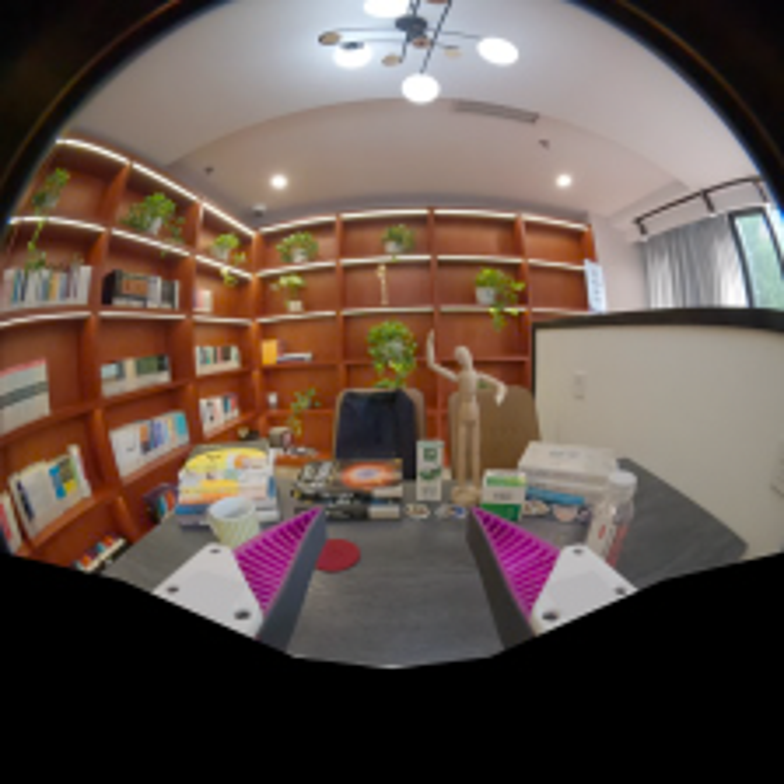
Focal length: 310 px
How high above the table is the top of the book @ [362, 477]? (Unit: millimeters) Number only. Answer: 51
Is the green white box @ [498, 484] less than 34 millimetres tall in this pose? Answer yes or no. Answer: No.
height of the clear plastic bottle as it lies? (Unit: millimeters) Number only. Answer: 186
